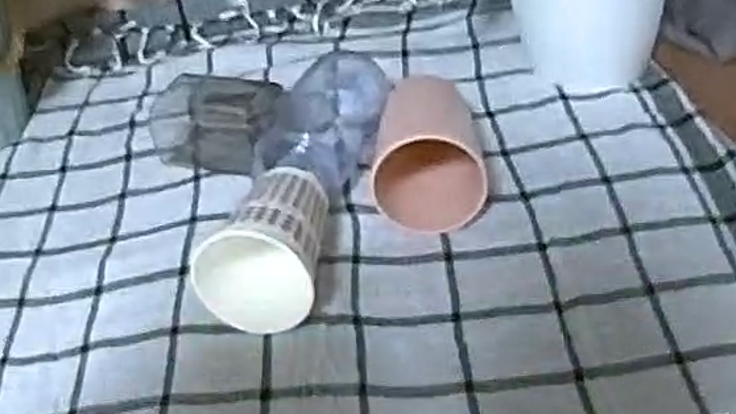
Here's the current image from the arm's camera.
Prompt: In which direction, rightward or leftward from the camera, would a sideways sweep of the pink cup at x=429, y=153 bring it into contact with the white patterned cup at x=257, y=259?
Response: Leftward

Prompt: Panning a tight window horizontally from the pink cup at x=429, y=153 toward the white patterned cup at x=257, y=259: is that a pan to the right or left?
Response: Left

